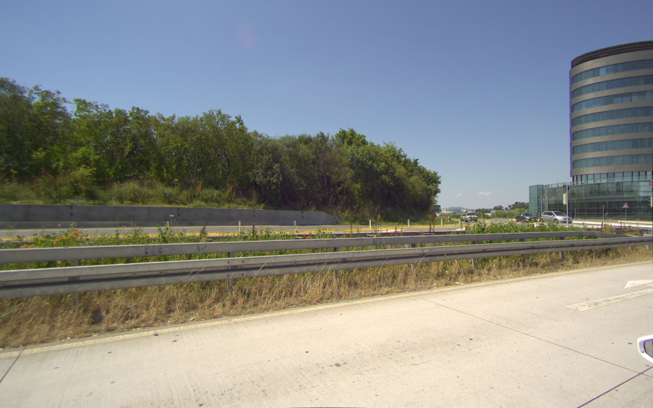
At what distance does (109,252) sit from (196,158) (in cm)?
2167

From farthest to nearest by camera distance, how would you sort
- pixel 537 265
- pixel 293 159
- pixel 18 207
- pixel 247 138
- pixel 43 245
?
pixel 293 159
pixel 247 138
pixel 18 207
pixel 537 265
pixel 43 245

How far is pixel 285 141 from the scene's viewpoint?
2944 cm

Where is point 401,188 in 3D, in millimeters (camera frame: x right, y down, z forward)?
(9650, -2261, 44742)

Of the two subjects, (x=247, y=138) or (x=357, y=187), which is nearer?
(x=247, y=138)

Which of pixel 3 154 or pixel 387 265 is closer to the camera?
pixel 387 265

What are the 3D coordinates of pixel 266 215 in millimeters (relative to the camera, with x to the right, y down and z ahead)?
(-4511, 587, 24242)

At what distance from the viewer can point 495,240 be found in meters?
9.55

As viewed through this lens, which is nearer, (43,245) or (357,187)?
(43,245)

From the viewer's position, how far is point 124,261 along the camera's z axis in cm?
521

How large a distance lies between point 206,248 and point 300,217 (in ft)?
70.7

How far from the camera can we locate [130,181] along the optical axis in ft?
64.3

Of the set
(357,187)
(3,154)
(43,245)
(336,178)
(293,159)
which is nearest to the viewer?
(43,245)

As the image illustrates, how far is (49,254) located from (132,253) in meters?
0.89

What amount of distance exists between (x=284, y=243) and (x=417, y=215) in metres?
41.1

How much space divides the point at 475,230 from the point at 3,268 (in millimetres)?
9891

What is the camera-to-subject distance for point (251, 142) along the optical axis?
2668cm

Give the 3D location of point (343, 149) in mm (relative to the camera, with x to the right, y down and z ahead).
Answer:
(1448, -5481, 33264)

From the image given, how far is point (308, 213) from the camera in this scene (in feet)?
90.1

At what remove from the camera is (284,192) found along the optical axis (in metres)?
26.5

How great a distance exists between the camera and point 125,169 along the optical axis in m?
20.6

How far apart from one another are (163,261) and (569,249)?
11921 mm

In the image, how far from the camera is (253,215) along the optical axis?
23407 millimetres
